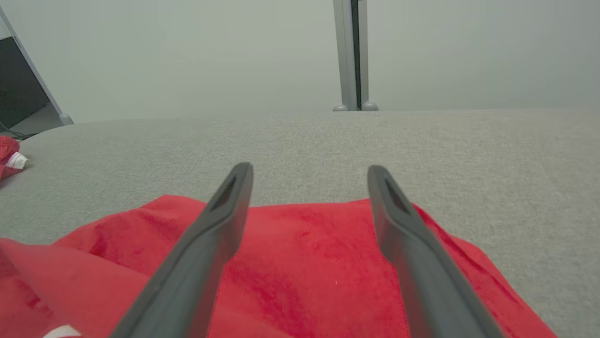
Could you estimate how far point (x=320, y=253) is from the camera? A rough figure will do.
Around 19 centimetres.
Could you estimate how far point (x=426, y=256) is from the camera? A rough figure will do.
Around 7 centimetres.
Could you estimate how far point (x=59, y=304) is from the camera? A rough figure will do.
Around 17 centimetres.
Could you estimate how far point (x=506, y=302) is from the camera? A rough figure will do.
Around 16 centimetres.
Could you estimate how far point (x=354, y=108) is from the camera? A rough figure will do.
Around 71 centimetres.
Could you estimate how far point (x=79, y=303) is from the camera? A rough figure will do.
Around 17 centimetres.
